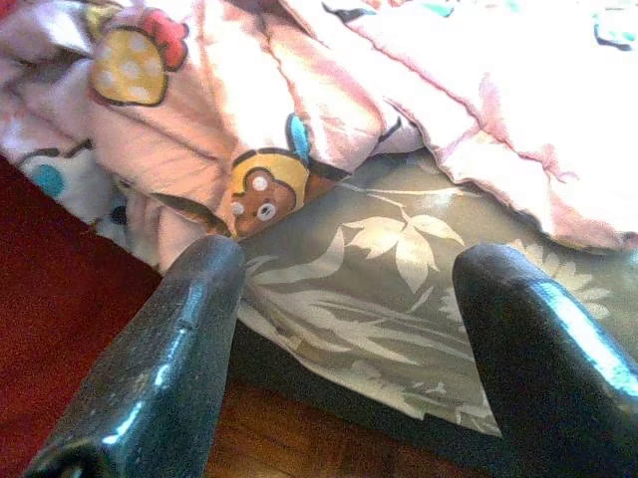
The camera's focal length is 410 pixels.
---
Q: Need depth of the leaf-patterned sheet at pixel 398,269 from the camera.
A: 307 mm
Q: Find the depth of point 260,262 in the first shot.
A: 352 mm
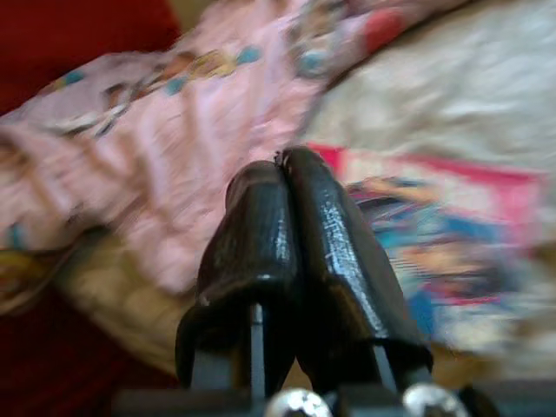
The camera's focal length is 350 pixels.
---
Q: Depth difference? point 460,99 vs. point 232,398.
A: 300 mm
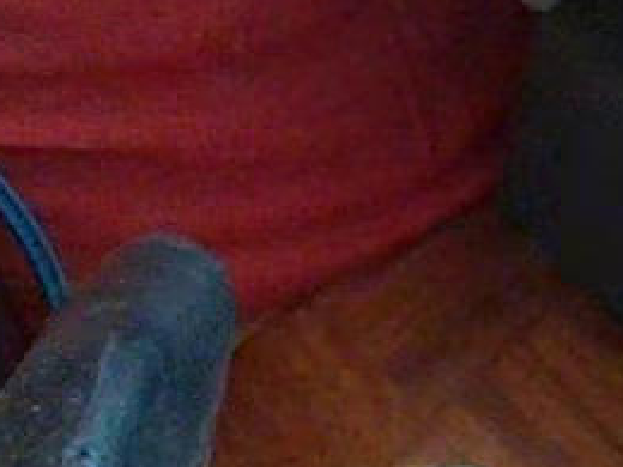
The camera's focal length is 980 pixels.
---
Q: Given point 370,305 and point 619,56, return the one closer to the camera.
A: Point 619,56
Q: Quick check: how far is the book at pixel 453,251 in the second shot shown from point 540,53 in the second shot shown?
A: 270 mm
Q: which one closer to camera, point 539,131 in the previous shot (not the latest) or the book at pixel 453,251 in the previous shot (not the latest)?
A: The book at pixel 453,251 in the previous shot (not the latest)
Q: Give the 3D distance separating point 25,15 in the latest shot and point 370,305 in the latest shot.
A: 330 mm
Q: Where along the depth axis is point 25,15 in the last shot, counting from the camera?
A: 392 mm
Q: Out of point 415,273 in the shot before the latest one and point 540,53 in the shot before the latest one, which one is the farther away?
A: Point 540,53 in the shot before the latest one
